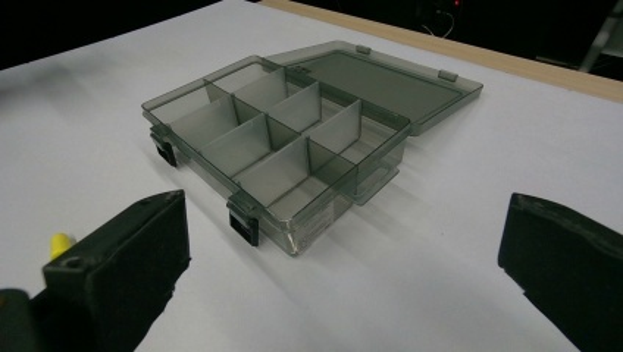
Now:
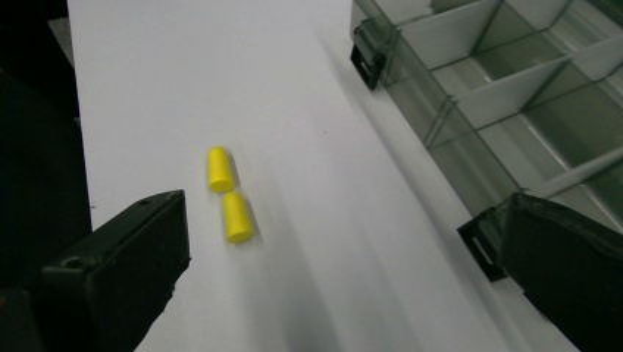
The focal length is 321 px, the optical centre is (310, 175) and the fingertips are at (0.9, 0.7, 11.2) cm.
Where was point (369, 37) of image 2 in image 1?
[156, 135]
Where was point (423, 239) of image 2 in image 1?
[213, 239]
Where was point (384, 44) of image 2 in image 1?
[164, 136]
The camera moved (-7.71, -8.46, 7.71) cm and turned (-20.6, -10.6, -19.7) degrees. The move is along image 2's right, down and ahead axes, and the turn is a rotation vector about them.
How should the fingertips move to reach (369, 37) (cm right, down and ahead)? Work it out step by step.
Same point in image 1: (156, 135)
Lens distortion: small
With the camera's turn undone = (156, 135) rotated by (20.6, 10.6, 19.7) degrees = (251, -30)
Parallax in x = 251 - 369 = -118 px
Pixels from centre = 251 - 310 = -59 px
Depth = (focal length × move right - pixels from centre × move ahead) / parallax = (321 × (-7.71) - (-59) × 7.71) / (-118) = (-2474.91 - (-454.89)) / (-118) = -2020.02 / (-118) = 17.1 cm
Right of the camera = (x - centre x) × depth / focal length = (369 - 310) × 17.1 / 321 = 3.1 cm
Down from the camera = (y - centre y) × depth / focal length = (37 - 175) × 17.1 / 321 = -7.4 cm
From the fingertips = (right, down, depth) - fingertips = (3.1, -7.4, 17.1) - (0.9, 0.7, 11.2) = (2.2, -8.1, 5.9) cm
Between the fingers? no
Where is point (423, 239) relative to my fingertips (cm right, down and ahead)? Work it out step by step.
Same point in image 1: (213, 239)
Lens distortion: small
With the camera's turn undone = (213, 239) rotated by (20.6, 10.6, 19.7) degrees = (278, 98)
Parallax in x = 278 - 423 = -145 px
Pixels from centre = 278 - 310 = -32 px
Depth = (focal length × move right - pixels from centre × move ahead) / parallax = (321 × (-7.71) - (-32) × 7.71) / (-145) = (-2474.91 - (-246.72)) / (-145) = -2228.19 / (-145) = 15.4 cm
Right of the camera = (x - centre x) × depth / focal length = (423 - 310) × 15.4 / 321 = 5.4 cm
Down from the camera = (y - centre y) × depth / focal length = (239 - 175) × 15.4 / 321 = 3.1 cm
From the fingertips = (right, down, depth) - fingertips = (5.4, 3.1, 15.4) - (0.9, 0.7, 11.2) = (4.5, 2.4, 4.2) cm
Between the fingers? no
